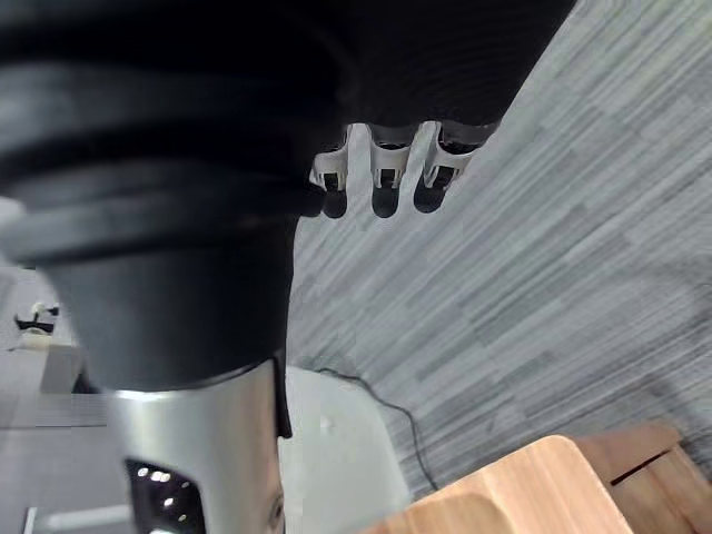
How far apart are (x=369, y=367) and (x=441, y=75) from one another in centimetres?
97.3

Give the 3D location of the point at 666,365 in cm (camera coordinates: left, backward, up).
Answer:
(-49.7, -51.8, -13.2)

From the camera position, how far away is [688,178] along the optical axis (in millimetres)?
550

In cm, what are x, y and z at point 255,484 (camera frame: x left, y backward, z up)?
(2.6, -9.3, -5.7)

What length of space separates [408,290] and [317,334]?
433 millimetres

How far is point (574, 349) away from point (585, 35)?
679 mm

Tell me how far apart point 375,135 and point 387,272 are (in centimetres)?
89.6

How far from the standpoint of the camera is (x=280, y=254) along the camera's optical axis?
0.065 metres

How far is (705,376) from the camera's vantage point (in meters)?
0.480

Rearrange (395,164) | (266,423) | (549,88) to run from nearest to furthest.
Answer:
(266,423) < (395,164) < (549,88)

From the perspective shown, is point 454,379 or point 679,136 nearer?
point 679,136

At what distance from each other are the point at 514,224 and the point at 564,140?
195 mm

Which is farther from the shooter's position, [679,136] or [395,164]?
[679,136]

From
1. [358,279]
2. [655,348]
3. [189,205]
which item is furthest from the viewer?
[358,279]

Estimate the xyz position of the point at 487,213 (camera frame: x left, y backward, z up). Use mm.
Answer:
(-339, -812, 163)

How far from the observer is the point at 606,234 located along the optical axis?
622mm

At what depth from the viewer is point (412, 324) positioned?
909 mm

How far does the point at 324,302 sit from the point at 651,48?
1042 mm

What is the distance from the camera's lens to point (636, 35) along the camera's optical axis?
0.647 m

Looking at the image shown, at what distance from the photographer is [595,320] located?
0.606 meters

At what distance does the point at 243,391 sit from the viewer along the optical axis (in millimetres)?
63

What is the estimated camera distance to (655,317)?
542 mm
